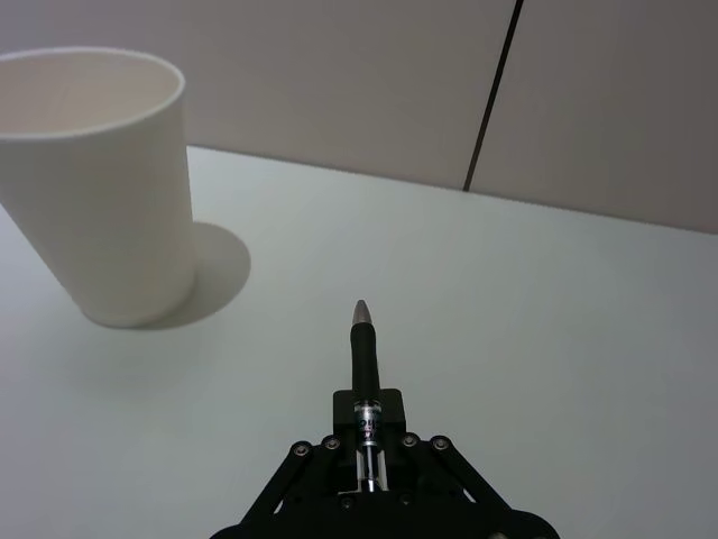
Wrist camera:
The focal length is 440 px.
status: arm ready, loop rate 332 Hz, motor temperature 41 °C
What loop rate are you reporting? My loop rate is 332 Hz.
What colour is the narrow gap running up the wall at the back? The gap in the wall is black.
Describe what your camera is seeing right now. My gripper is holding a pen with its tip pointing away from me over a white surface, with a white cup standing to the left and a plain panelled wall behind.
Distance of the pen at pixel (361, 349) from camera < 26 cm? Yes.
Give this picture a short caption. Gripper holding a pen near a cup
